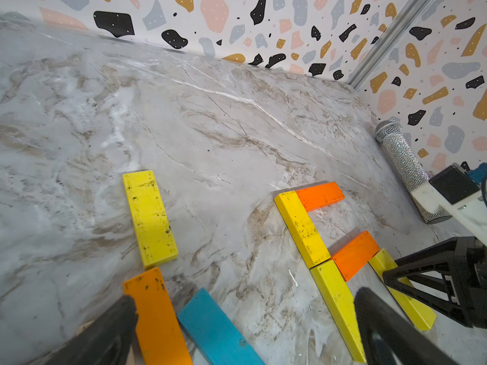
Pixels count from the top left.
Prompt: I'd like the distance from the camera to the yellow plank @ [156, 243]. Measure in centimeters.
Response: approx. 19 centimeters

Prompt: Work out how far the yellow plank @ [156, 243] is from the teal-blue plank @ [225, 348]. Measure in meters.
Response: approx. 0.10 meters

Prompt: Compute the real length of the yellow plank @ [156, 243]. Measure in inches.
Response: approx. 4 inches

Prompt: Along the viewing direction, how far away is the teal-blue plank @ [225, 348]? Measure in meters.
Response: approx. 0.16 meters

